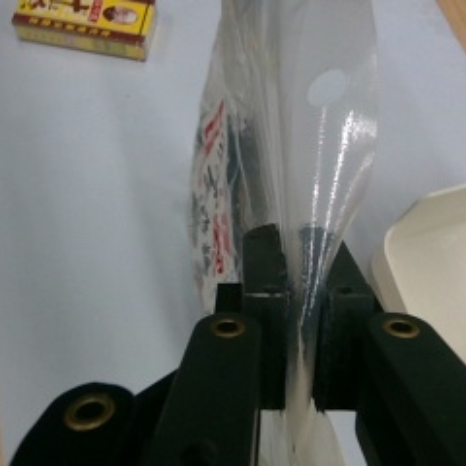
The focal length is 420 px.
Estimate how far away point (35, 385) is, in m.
0.303
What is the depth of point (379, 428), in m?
0.068
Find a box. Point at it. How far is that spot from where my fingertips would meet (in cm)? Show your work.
Where the fingertips would meet: at (285, 257), depth: about 11.2 cm
Box: at (105, 26), depth: about 38.8 cm
Forward = object depth - fingertip depth = 38.8 - 11.2 = 27.6 cm
Right of the fingertips: about -14.4 cm
Down from the fingertips: about -19.7 cm
Straight-line distance = sqrt(forward^2 + right^2 + down^2) = sqrt(27.6^2 + (-14.4)^2 + (-19.7)^2) = 36.8 cm
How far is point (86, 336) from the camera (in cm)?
31.7
